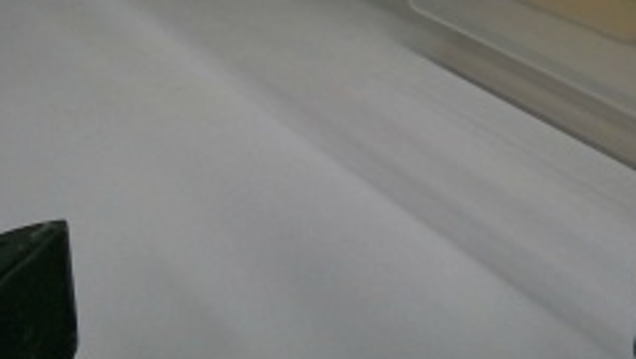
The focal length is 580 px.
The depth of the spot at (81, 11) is 25.4 cm.
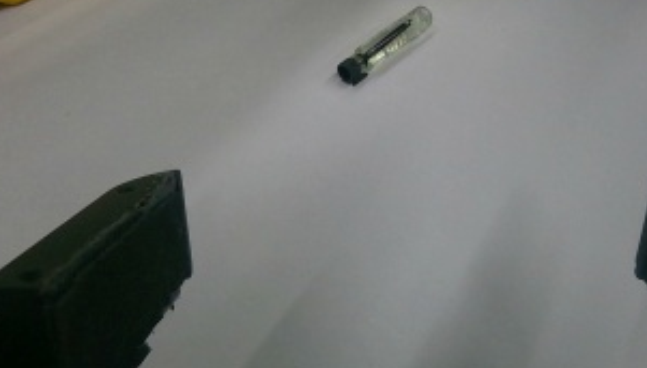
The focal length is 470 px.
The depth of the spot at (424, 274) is 13.9 cm.
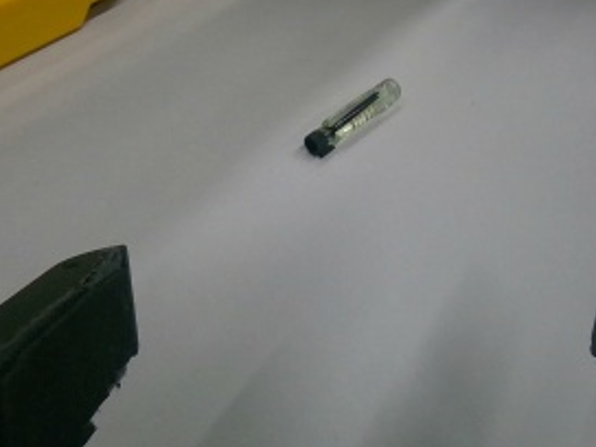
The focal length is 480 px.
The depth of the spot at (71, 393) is 6.9 cm.
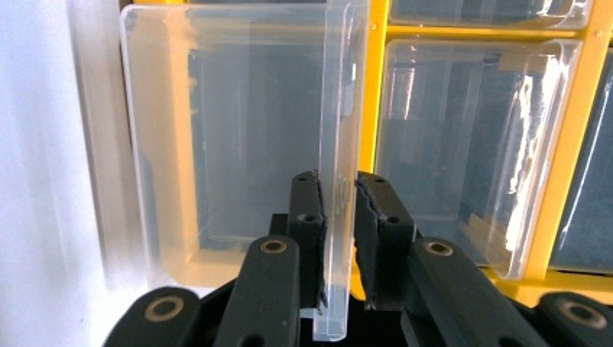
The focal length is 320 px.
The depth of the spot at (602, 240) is 16.5 cm.
